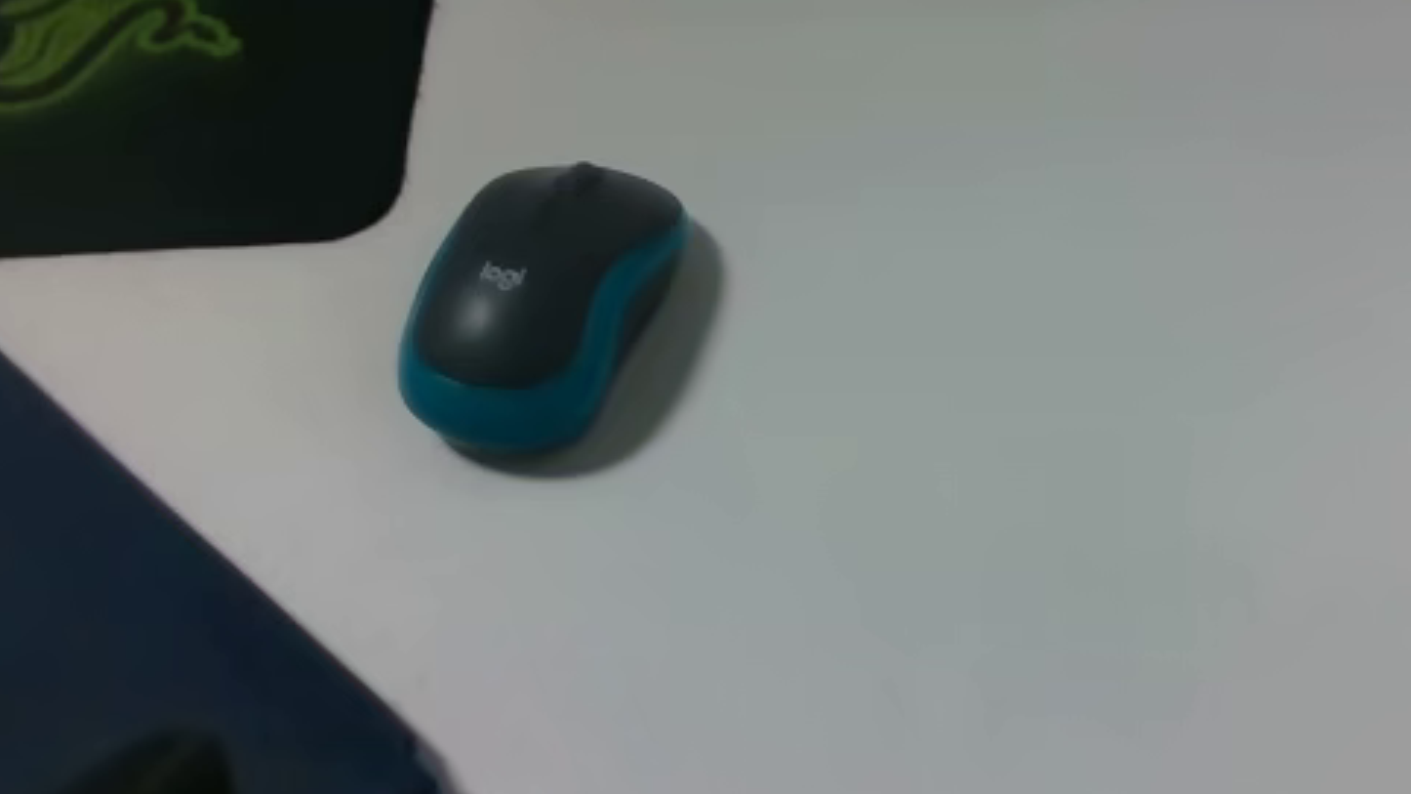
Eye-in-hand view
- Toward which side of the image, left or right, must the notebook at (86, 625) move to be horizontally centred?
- right
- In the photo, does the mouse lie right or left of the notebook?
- right
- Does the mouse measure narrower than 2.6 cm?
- nope
